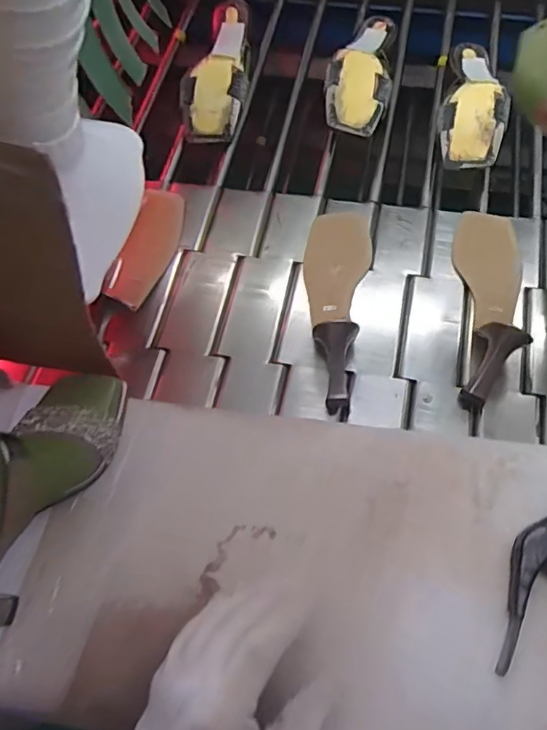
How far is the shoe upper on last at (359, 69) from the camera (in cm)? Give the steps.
Edges: (375, 16), (359, 136)
Real size ≈ 15.4 cm
Apparent size = sqrt((375 - 359)^2 + (136 - 16)^2) = 121 px
Focal length ≈ 560 px
Distance from the camera = focal length * real size / apparent size = 560 * 15.4 / 121 = 71.3 cm
